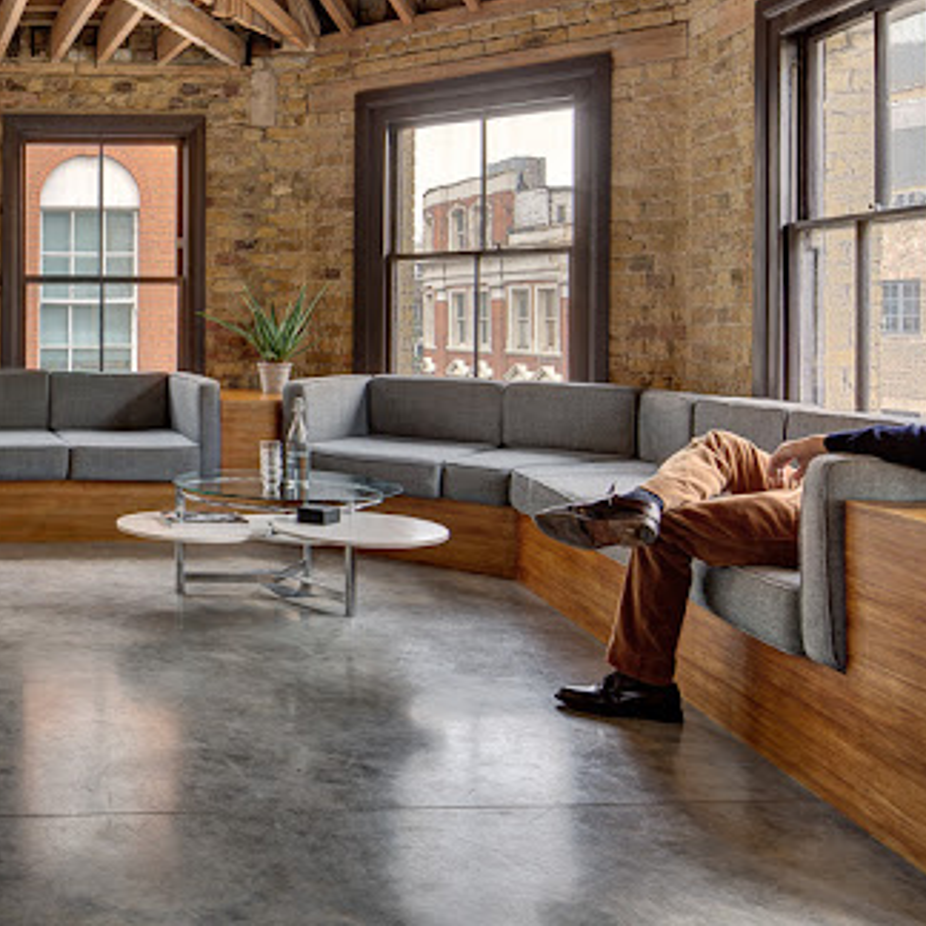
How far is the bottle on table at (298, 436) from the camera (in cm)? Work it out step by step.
Opposite edges: (296, 396), (299, 488)
Real size ≈ 36.1 cm
Apparent size = sqrt((299 - 296)^2 + (488 - 396)^2) = 92 px
Focal length ≈ 1300 px
Depth = focal length * real size / apparent size = 1300 * 36.1 / 92 = 510.1 cm
